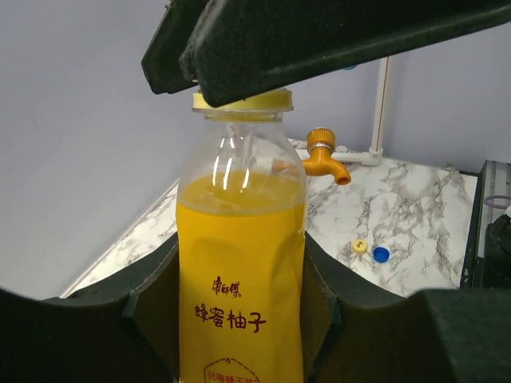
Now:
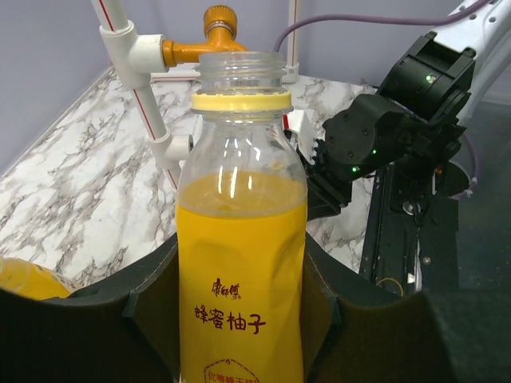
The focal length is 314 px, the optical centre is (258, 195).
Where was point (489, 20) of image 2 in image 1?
out of view
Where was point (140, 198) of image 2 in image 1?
hidden
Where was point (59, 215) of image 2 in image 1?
hidden
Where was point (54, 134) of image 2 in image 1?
[165, 201]
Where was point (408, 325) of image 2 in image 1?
on the gripper
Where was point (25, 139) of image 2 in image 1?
[144, 205]
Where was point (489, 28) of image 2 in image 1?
out of view
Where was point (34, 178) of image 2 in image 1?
[147, 239]
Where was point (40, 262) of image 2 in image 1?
hidden
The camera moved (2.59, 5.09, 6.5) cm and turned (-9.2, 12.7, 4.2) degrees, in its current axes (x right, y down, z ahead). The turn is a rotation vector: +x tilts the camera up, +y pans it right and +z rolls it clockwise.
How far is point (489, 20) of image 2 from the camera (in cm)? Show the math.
Same point in image 1: out of view, so can't triangulate
Estimated depth: about 32.2 cm
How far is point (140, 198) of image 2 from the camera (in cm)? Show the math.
Same point in image 1: hidden, so can't triangulate
Estimated depth: about 58.7 cm
